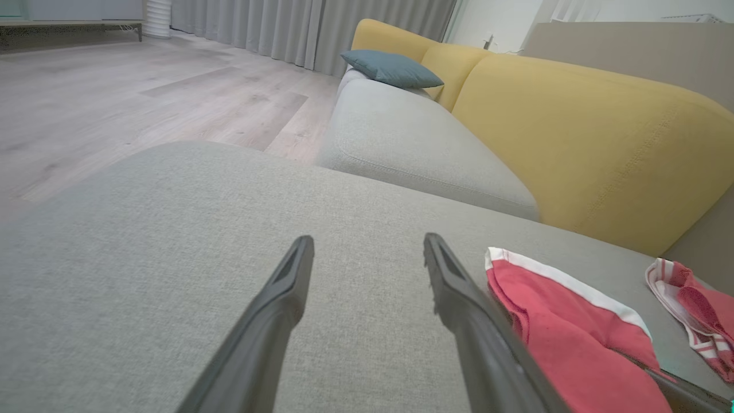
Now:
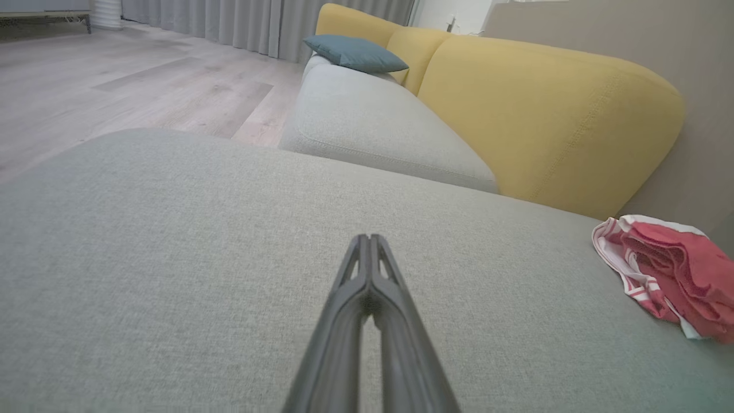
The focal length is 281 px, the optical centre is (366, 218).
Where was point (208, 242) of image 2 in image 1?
[262, 270]
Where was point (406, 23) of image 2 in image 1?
[441, 39]
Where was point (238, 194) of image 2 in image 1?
[289, 217]
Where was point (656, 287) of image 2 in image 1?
[725, 347]
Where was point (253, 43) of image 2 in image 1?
[290, 55]
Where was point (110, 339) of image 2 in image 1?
[167, 377]
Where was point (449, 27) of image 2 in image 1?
[486, 45]
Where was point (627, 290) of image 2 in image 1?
[693, 344]
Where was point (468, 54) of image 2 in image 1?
[508, 74]
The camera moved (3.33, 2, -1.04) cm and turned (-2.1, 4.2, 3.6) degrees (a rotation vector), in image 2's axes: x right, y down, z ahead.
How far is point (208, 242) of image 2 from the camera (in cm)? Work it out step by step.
Same point in image 1: (262, 270)
Lens distortion: small
Corrected for the turn = (262, 270) rotated by (2.1, -4.2, -3.6) degrees = (242, 268)
Parallax in x = 242 - 208 = 34 px
Pixels from centre = 242 - 366 = -124 px
Depth = (focal length * move right - pixels from centre * move ahead) / parallax = (281 * 3.33 - (-124) * (-1.04)) / 34 = (935.73 - 128.96) / 34 = 806.77 / 34 = 23.7 cm
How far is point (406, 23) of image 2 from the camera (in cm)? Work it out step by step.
Same point in image 1: (441, 39)
Lens distortion: small
Corrected for the turn = (441, 39) rotated by (2.1, -4.2, -3.6) degrees = (409, 23)
Parallax in x = 409 - 406 = 3 px, too small to triangulate
Depth by eye ≈ 324.4 cm
